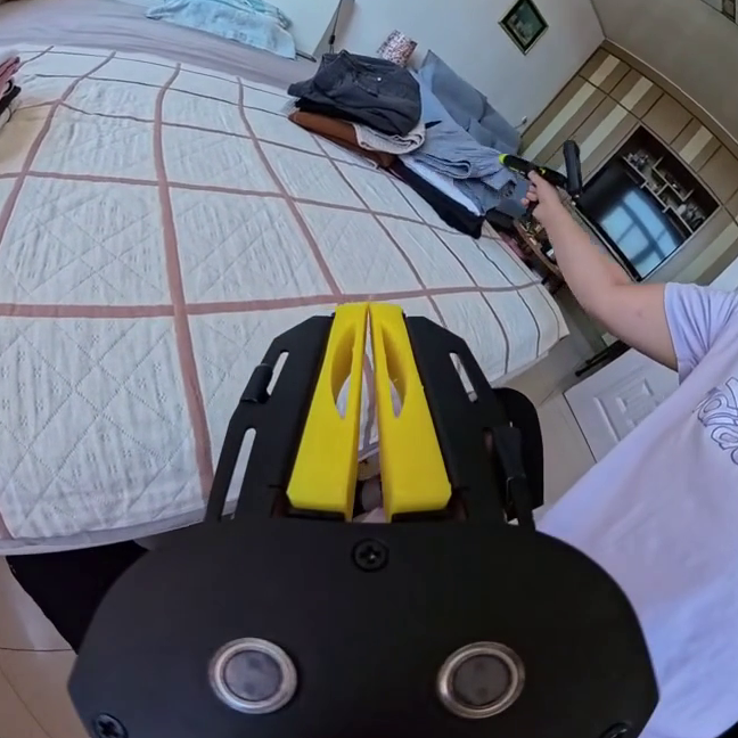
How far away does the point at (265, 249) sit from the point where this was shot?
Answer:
Around 0.360 metres.
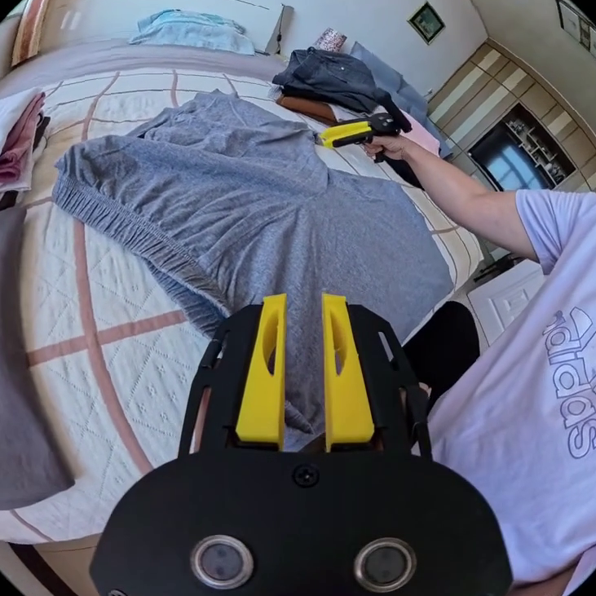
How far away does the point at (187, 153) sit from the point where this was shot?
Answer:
Around 0.256 metres.
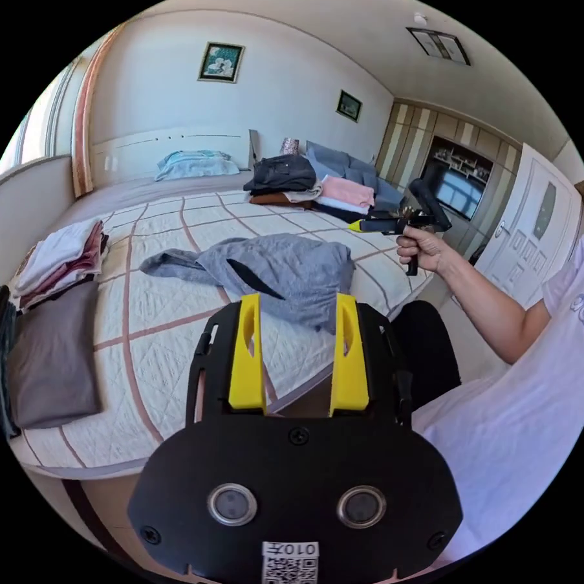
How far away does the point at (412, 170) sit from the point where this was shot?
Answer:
Around 2.881 metres.
